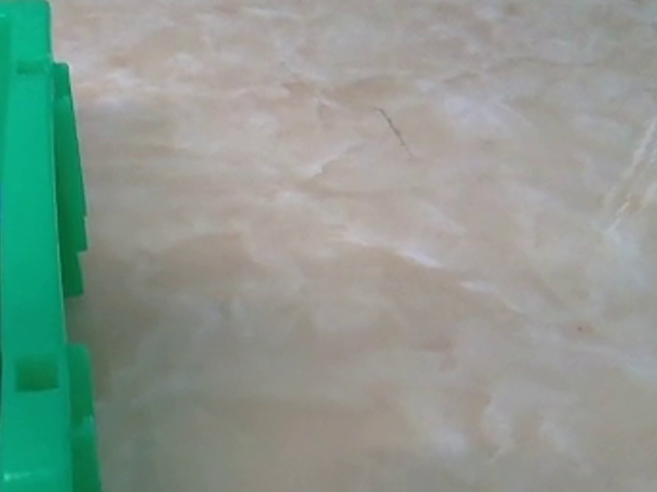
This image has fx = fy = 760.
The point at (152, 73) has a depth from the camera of 319 millimetres.
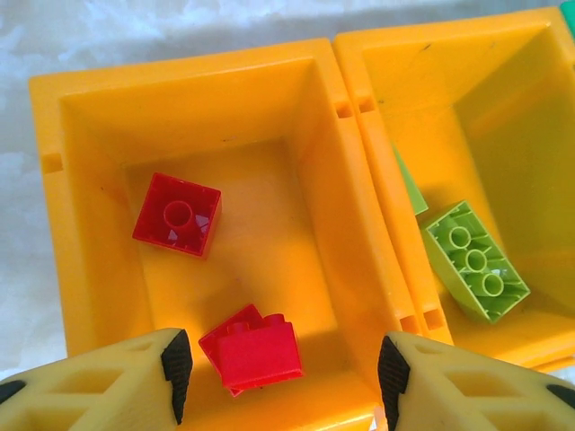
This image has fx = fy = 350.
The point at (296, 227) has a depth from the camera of 209 millimetres.
